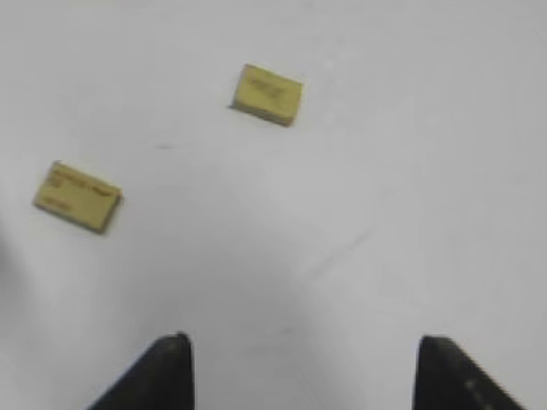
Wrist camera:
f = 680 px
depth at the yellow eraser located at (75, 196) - 30 cm
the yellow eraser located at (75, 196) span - 3 cm
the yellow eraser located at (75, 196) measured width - 2 cm
